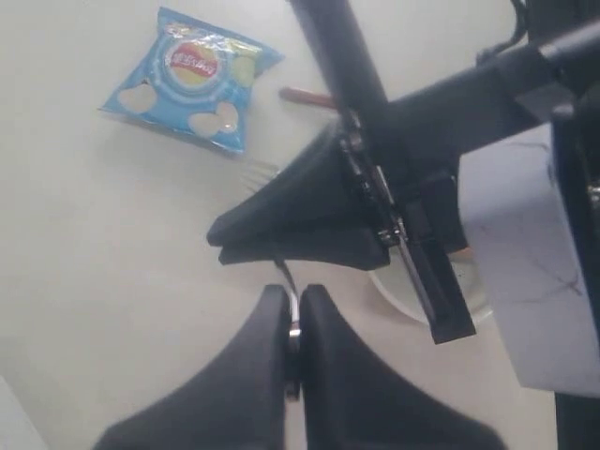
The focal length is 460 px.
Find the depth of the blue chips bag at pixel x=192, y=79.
about 41.4 centimeters
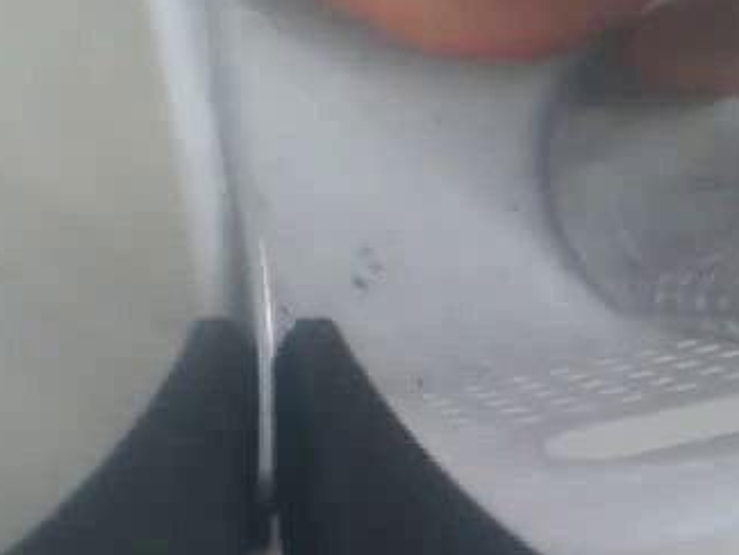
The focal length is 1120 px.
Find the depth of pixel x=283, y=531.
about 10.3 centimeters
